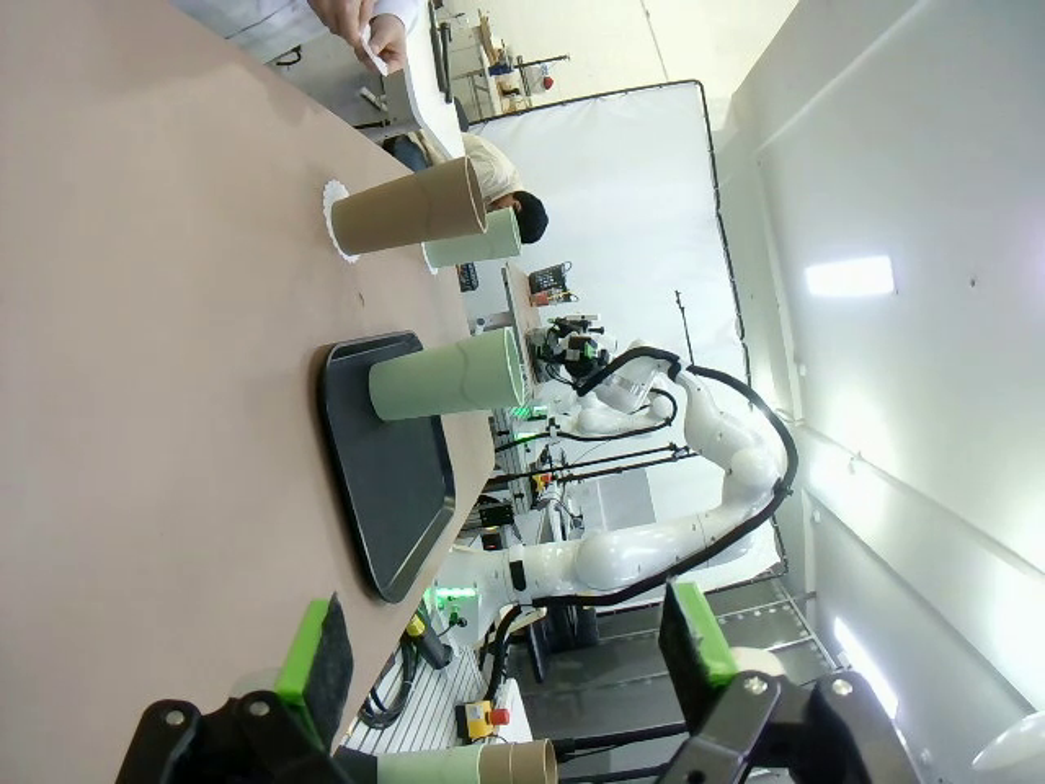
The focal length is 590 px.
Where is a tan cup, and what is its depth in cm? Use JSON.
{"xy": [426, 204], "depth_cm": 57.8}
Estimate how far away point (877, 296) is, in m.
2.651
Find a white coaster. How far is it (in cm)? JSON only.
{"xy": [335, 191], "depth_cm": 62.1}
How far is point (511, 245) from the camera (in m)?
0.961
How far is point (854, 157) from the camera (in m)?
2.576
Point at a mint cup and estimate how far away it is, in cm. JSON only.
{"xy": [474, 374], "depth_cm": 60.0}
